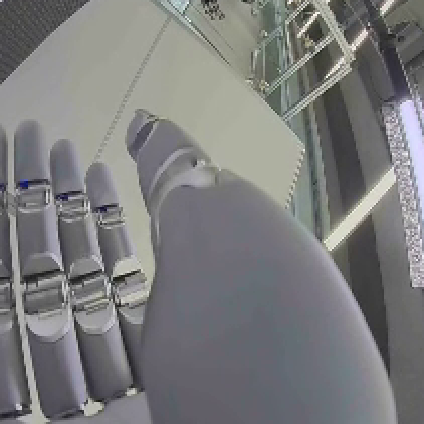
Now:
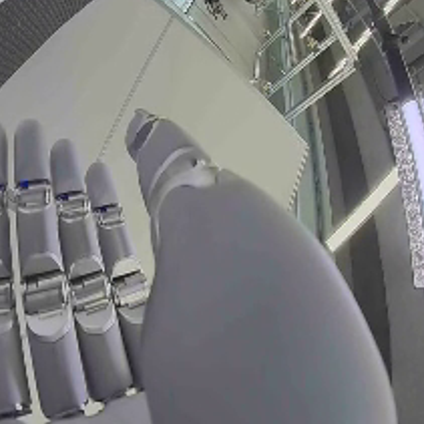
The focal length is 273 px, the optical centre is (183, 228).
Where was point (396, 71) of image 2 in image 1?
[393, 70]
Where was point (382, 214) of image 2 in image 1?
[380, 213]
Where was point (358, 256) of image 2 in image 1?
[356, 255]
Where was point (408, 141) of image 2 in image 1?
[404, 139]
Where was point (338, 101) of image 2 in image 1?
[335, 101]
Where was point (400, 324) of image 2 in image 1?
[398, 323]
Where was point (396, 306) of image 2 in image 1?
[394, 306]
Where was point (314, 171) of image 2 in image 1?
[312, 172]
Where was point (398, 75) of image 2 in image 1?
[395, 74]
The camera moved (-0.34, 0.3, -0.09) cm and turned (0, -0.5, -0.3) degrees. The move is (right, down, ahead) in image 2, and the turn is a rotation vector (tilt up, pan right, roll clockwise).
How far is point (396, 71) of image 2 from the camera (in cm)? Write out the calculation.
Match in image 1: (393, 70)
Lens distortion: too large to triangulate
Depth by eye ≈ 53.8 cm
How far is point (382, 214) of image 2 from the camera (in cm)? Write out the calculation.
Match in image 1: (380, 213)
Lens distortion: too large to triangulate
Depth by eye ≈ 218.2 cm
